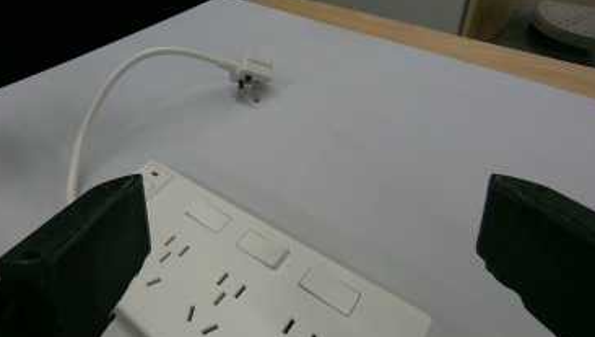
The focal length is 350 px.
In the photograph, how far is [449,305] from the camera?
196mm

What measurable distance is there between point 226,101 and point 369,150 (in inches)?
6.05

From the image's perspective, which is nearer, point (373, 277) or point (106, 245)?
point (106, 245)

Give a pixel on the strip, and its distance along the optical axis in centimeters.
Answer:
[252, 285], 18.5 centimeters

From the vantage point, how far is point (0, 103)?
1.266 ft

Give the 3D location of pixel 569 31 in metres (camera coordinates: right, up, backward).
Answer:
(1.088, 0.547, -1.448)

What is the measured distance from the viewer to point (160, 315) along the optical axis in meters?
0.177

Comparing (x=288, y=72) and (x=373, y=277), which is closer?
(x=373, y=277)

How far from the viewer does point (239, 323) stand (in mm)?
172

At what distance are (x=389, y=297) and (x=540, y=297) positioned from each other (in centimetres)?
10.6

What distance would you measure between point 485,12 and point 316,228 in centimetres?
149.0

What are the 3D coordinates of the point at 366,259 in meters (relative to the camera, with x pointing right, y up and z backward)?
(0.042, -0.056, -0.219)

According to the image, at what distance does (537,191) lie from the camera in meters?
0.082

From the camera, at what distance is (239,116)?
0.334m

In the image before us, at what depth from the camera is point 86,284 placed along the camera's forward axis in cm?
6.5

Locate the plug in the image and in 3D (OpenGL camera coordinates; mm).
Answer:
[252,77], at (-43, 88, -339)

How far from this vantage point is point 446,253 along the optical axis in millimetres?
219

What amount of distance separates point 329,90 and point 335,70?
0.037m

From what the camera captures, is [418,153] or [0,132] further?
[0,132]
